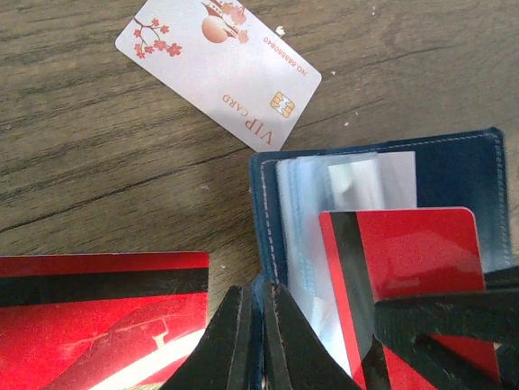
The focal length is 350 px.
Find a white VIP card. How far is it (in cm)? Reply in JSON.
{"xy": [218, 66], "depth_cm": 16.0}
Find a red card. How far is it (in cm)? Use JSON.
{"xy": [92, 310], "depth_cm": 13.7}
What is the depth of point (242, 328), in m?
0.07
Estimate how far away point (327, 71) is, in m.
0.18
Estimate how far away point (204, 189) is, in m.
0.16
